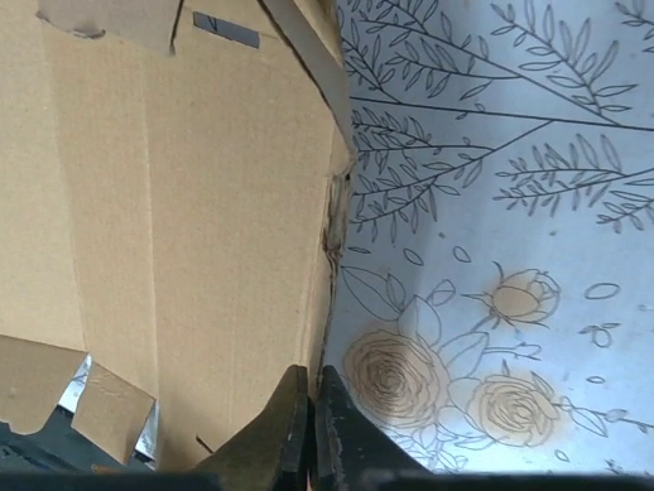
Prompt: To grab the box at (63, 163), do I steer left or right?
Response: left

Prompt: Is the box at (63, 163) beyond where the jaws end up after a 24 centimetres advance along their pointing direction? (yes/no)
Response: no

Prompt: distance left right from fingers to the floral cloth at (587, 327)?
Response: right 7.8 centimetres

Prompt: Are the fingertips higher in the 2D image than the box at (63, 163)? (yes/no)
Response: no

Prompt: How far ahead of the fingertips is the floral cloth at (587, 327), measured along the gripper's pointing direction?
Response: 1.3 centimetres

